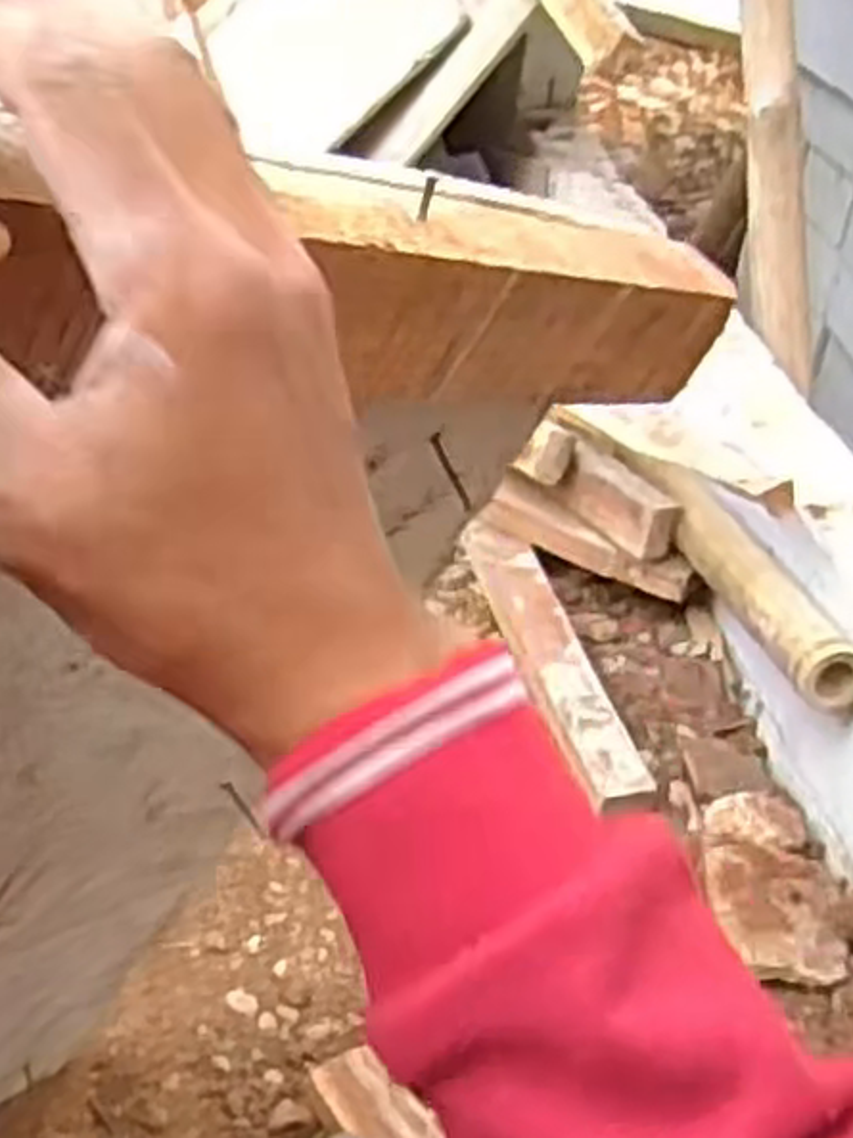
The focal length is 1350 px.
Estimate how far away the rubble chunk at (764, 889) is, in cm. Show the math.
Endpoints: (717, 798), (827, 987)
Physical size ≈ 18.7 cm
Size in the image = √((827 − 717)² + (987 − 798)²) = 219 px
Depth = focal length × physical size ÷ size in the image = 1350 × 18.7 ÷ 219 = 115.3 cm
